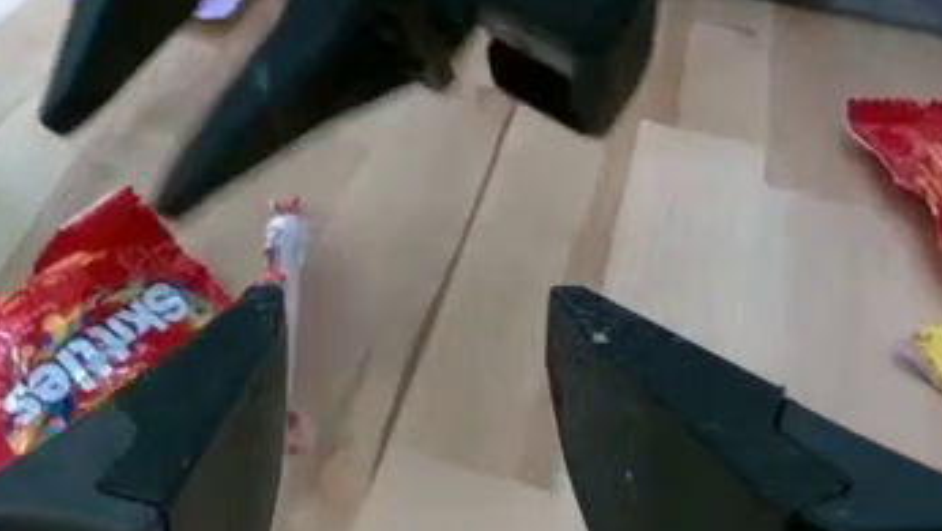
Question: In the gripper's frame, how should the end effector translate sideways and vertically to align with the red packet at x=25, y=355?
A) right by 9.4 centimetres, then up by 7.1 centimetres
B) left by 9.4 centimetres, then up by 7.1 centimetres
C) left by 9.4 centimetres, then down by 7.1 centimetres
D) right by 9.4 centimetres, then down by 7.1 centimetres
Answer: C

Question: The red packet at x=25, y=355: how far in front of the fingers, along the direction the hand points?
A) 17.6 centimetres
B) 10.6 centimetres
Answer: B

